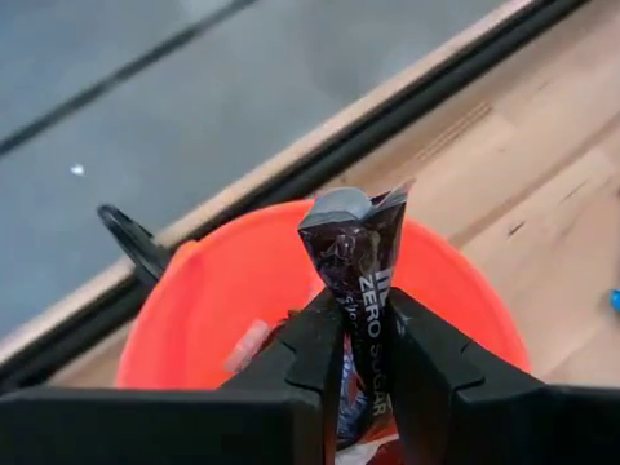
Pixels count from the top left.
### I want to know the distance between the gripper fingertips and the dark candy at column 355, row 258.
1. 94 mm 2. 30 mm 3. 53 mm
2

